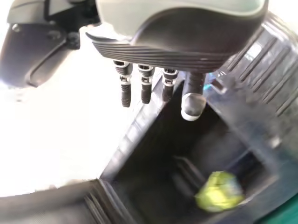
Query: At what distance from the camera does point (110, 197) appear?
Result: 35.9 centimetres
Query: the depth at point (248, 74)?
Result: 17.4 centimetres
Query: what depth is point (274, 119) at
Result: 16.2 centimetres
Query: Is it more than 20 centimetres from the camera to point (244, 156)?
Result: Yes
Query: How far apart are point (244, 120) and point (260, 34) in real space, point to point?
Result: 9.7 centimetres
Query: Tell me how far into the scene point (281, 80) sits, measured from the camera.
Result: 15.3 centimetres
